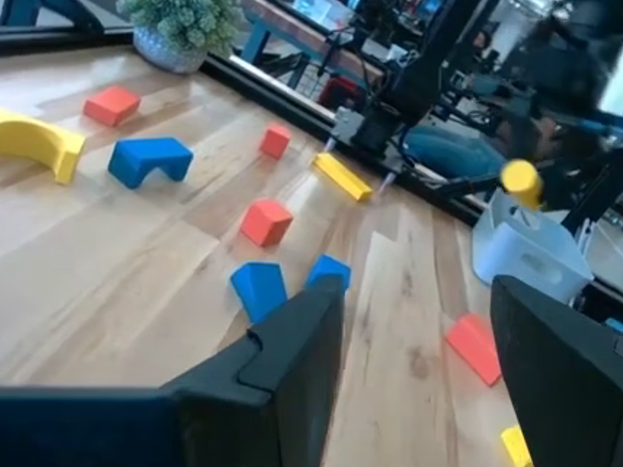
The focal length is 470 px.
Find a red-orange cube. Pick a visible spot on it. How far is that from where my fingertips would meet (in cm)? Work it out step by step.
Where the fingertips would meet: at (426, 299), depth ≈ 11.0 cm
Red-orange cube: at (268, 218), depth ≈ 41.6 cm
Forward = object depth - fingertip depth = 41.6 - 11.0 = 30.6 cm
Right of the fingertips ≈ -11.1 cm
Down from the fingertips ≈ -1.7 cm
Straight-line distance = sqrt(forward^2 + right^2 + down^2) = sqrt(30.6^2 + (-11.1)^2 + (-1.7)^2) = 32.6 cm
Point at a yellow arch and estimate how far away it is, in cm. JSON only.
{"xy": [12, 134], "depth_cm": 33.9}
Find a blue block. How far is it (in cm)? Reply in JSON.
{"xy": [141, 154], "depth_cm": 38.5}
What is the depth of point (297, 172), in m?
0.600
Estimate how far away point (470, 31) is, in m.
0.670
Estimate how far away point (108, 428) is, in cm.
3.5
